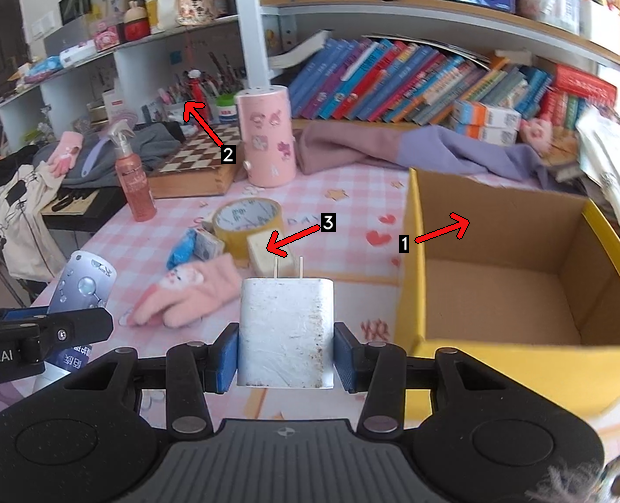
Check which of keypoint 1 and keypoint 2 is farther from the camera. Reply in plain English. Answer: The farther one is keypoint 2.
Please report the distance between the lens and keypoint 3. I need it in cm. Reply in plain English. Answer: Roughly 36.5 cm.
